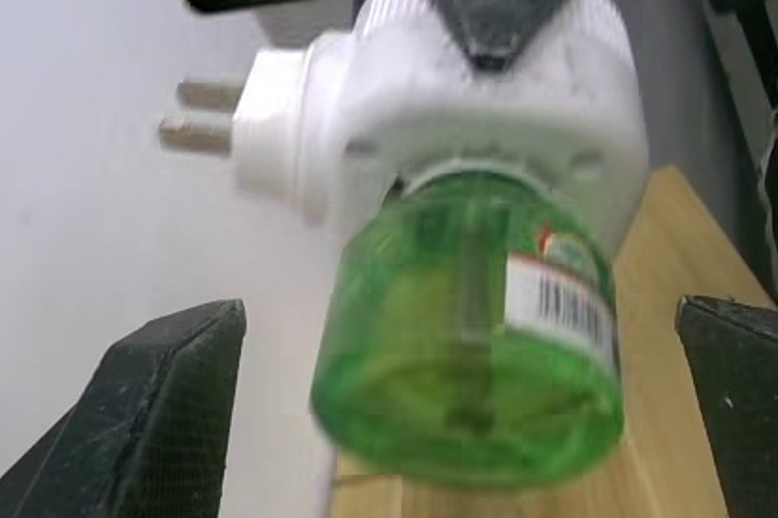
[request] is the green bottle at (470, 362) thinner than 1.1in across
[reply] No
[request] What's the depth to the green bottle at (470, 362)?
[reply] It's roughly 0.090m from the lens.
